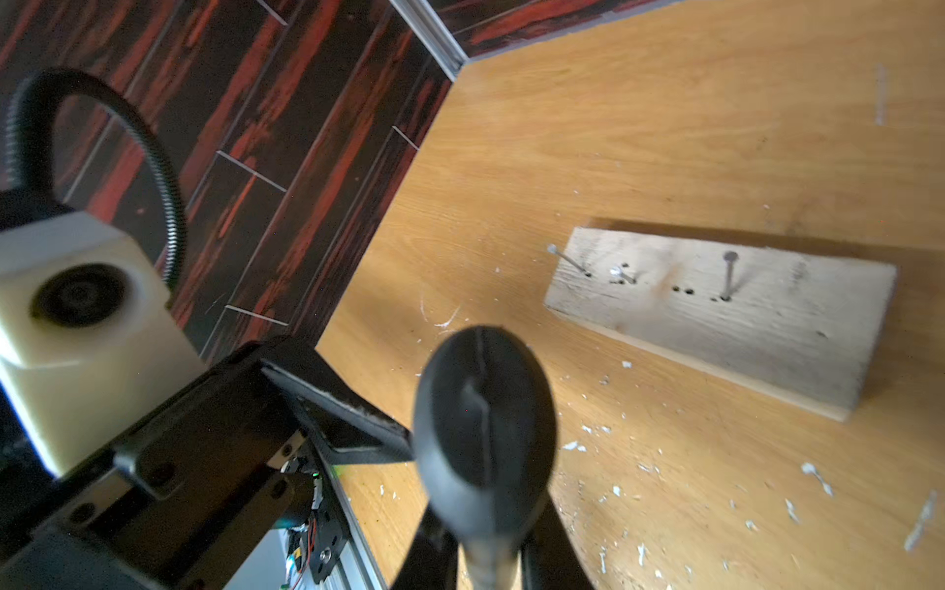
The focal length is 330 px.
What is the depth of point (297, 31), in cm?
56.8
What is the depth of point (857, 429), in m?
0.190
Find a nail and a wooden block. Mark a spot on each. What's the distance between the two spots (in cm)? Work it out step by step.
Nail: at (730, 256), depth ~ 22.3 cm
Wooden block: at (789, 340), depth ~ 19.2 cm
Gap in the image plane ~ 5.0 cm
Depth gap = 22.3 - 19.2 = 3.1 cm
Total distance = sqrt(gap in the image plane**2 + depth gap**2) = sqrt(5.0**2 + 3.1**2) = 5.9 cm
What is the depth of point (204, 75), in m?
0.514
